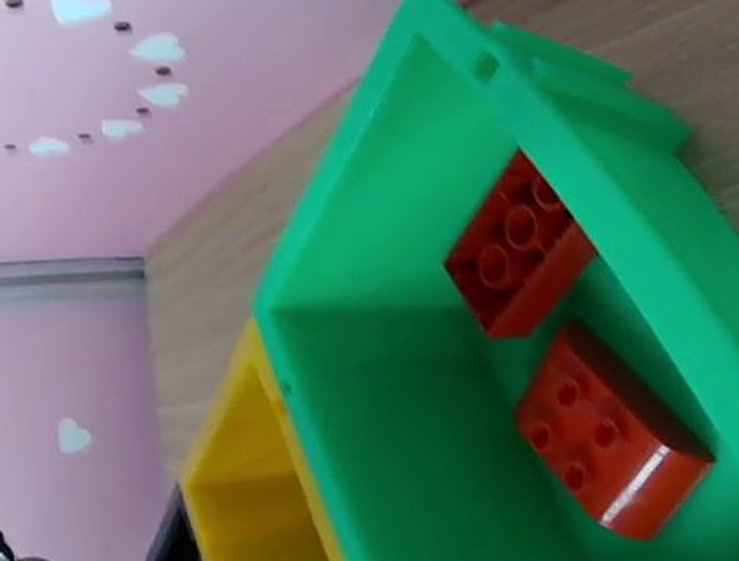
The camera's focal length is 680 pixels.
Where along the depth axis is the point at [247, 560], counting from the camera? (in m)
It's roughly 0.270 meters from the lens.
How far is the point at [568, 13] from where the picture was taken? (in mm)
202 millimeters from the camera.
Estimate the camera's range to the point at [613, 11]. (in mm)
I'd say 187 millimeters.
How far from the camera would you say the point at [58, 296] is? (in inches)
Around 24.2 inches.
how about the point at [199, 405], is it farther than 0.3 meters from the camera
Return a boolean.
true
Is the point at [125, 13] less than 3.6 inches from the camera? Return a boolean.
false
